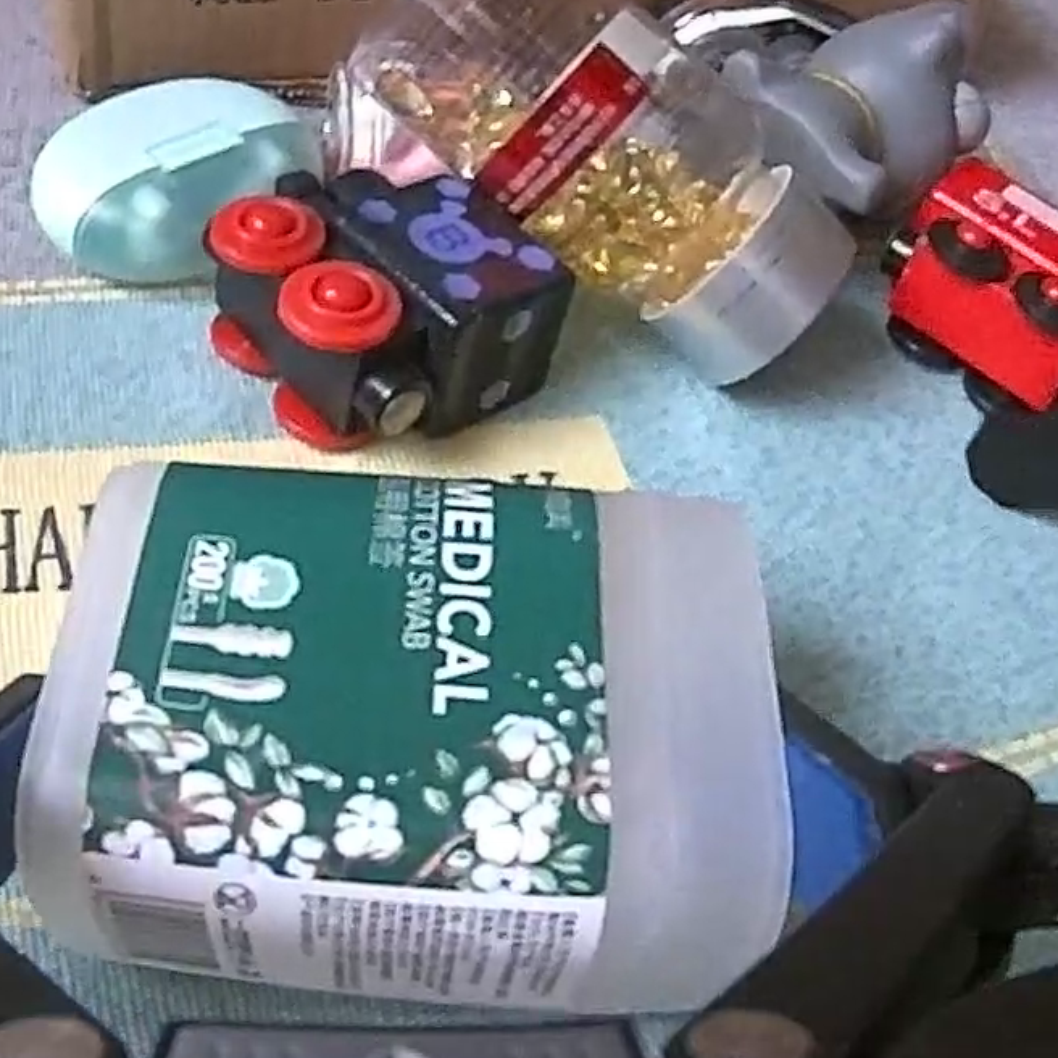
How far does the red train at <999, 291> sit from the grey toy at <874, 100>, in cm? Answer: 5.2 cm
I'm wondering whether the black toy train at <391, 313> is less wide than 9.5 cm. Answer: Yep
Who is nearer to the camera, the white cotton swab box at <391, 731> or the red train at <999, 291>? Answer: The white cotton swab box
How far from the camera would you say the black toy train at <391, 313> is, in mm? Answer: 193 mm
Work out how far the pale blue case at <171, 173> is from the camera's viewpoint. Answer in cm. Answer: 22.5 cm
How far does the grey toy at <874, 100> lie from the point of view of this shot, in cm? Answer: 24.2 cm
